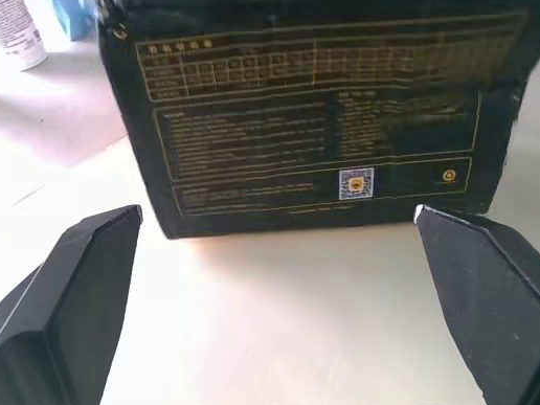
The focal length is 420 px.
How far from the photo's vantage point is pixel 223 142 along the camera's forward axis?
0.172m

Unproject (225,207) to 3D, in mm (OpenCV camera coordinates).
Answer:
(-21, 3, 197)

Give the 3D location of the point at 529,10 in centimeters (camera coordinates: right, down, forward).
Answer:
(8.6, -6.4, 14.0)

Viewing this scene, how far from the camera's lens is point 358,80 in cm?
15.5

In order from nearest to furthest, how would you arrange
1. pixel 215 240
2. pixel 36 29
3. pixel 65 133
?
pixel 215 240
pixel 65 133
pixel 36 29

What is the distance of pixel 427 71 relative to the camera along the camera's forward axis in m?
0.154

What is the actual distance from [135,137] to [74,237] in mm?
102

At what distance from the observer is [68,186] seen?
0.278 metres

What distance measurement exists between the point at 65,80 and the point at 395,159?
0.316m

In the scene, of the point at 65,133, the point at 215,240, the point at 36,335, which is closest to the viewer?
the point at 36,335

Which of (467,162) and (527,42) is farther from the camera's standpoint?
(467,162)

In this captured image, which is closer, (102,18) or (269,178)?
(102,18)

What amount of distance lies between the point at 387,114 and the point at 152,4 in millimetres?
97

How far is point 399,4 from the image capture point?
137 mm

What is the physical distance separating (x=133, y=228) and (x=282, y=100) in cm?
8.6

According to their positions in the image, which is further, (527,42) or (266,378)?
(266,378)

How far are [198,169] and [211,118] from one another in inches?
1.05

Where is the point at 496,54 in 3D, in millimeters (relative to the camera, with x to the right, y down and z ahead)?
(81, -53, 150)

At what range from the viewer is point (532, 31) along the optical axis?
14.5 centimetres

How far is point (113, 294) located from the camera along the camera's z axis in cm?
8.1

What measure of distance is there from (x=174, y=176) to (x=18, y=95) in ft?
0.860

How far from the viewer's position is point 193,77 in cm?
15.2

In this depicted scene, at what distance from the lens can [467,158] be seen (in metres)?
0.181
